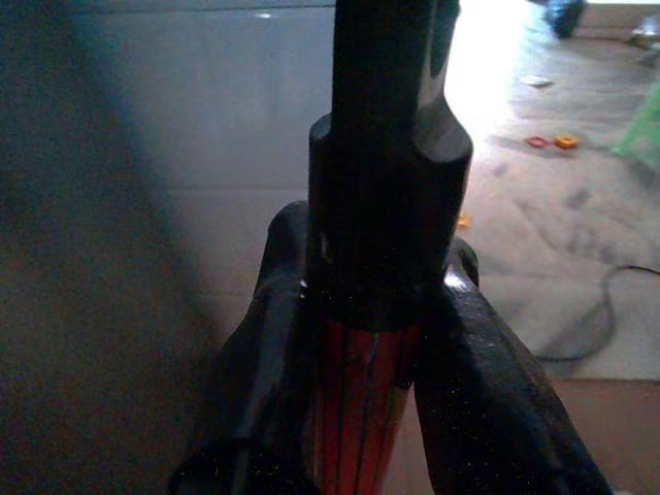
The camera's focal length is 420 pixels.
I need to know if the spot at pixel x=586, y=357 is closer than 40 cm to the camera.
no
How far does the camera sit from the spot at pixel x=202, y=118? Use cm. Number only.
56
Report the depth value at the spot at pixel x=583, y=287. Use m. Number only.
1.12
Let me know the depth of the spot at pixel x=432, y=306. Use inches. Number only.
3
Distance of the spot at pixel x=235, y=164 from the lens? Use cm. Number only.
61
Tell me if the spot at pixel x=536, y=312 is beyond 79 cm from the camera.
yes
